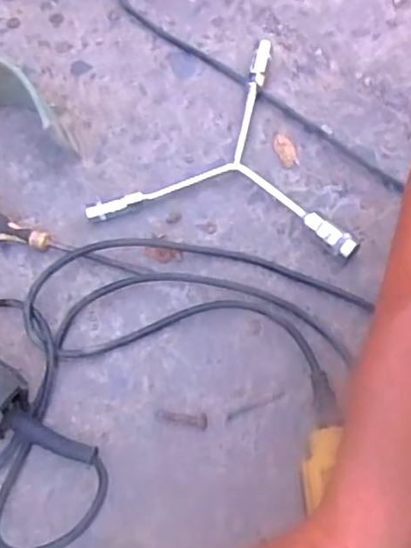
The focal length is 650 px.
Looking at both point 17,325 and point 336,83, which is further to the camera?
point 336,83

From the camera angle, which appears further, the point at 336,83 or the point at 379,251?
the point at 336,83

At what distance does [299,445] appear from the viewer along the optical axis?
484mm

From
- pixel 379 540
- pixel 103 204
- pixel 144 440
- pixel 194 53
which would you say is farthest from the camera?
pixel 194 53

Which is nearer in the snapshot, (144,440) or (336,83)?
(144,440)

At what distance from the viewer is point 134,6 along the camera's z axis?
68.2cm

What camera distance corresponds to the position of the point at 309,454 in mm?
462

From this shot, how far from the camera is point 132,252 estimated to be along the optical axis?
0.562 metres

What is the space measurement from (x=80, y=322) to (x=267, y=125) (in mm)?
249

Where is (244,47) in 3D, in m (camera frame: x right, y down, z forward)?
(0.039, -0.229, 0.651)

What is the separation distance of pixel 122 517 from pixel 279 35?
0.472 meters

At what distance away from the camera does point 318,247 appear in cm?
54.5

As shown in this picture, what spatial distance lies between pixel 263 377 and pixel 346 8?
0.401m

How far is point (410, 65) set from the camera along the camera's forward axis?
0.619 m

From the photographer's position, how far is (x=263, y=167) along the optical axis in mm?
588

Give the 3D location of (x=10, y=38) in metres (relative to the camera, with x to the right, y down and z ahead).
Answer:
(-0.203, -0.246, 0.687)

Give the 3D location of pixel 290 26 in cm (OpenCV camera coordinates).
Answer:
(8.8, -25.4, 65.6)

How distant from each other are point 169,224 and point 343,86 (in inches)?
8.66

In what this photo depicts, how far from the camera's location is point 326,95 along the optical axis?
616 mm

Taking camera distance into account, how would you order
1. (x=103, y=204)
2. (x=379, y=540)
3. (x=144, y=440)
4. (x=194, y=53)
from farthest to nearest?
(x=194, y=53) > (x=103, y=204) > (x=144, y=440) > (x=379, y=540)

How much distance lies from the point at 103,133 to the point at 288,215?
0.647 ft

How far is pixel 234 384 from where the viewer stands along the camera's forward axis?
508 millimetres

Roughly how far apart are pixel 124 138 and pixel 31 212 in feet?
0.358
